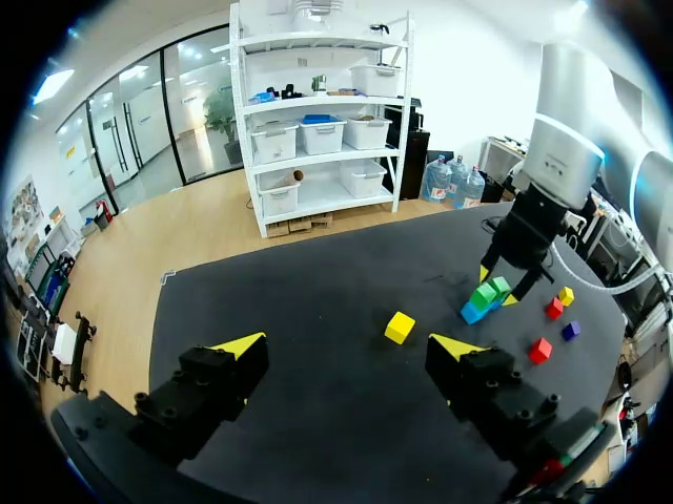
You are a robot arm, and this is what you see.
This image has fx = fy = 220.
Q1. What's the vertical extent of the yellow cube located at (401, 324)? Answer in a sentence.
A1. The yellow cube located at (401, 324) stands 3.0 cm high.

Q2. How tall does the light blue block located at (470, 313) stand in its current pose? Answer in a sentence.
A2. In this pose, the height of the light blue block located at (470, 313) is 3.0 cm.

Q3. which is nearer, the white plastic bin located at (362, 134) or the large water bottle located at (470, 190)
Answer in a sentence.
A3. Of the white plastic bin located at (362, 134) and the large water bottle located at (470, 190), the shallower in depth is the white plastic bin.

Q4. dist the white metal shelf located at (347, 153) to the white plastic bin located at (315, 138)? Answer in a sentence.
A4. A string stretched from the white metal shelf located at (347, 153) to the white plastic bin located at (315, 138) would measure 24.1 cm.

